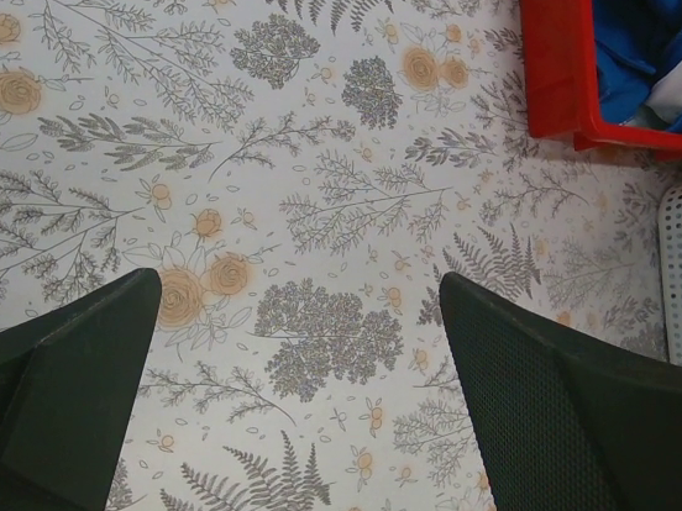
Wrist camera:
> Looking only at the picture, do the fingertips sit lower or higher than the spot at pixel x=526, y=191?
Lower.
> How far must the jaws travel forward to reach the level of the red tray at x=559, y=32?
33.5 cm.
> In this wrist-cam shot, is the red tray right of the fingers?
Yes.
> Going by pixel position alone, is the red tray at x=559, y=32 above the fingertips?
Yes.
